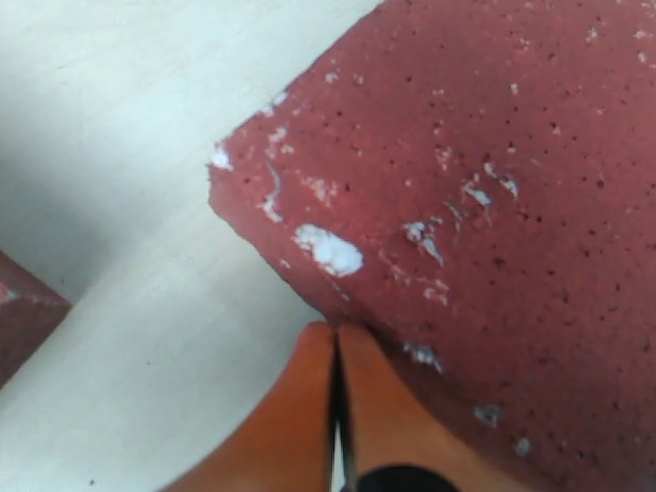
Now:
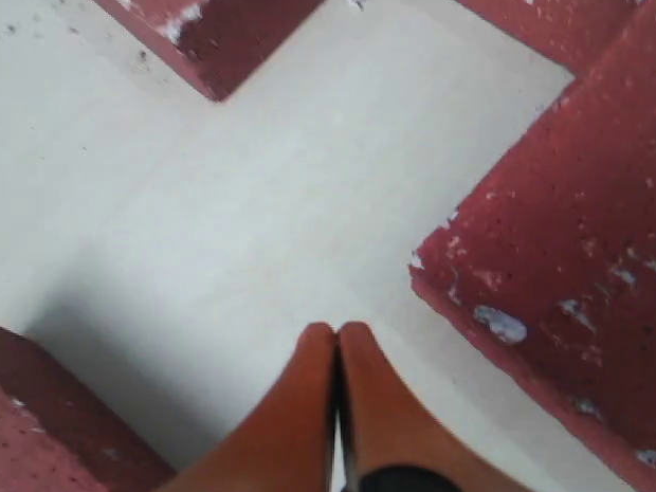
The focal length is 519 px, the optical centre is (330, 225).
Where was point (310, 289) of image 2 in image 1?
[213, 45]
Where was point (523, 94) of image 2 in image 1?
out of view
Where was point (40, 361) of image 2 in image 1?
out of view
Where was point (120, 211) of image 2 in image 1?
out of view
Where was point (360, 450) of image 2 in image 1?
on the gripper
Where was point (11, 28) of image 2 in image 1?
out of view
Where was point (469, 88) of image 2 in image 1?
out of view
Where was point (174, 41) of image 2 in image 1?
out of view
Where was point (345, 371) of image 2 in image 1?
on the gripper
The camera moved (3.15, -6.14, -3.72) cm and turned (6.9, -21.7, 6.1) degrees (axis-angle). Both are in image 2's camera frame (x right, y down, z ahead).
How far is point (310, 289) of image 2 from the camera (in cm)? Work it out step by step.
Match in image 1: (213, 45)
Lens distortion: small
With the camera's turn undone = (213, 45) rotated by (-6.9, 21.7, -6.1) degrees = (398, 118)
Parallax in y = 118 - 289 = -171 px
Pixels from centre = 118 - 225 = -107 px
Depth = (focal length * move down - pixels from centre * move ahead) / parallax = (519 * (-6.14) - (-107) * (-3.72)) / (-171) = (-3186.66 - 398.04) / (-171) = -3584.7 / (-171) = 21.0 cm
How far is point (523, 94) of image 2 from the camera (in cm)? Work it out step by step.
Match in image 1: out of view, so can't triangulate
Depth by eye ≈ 22.0 cm
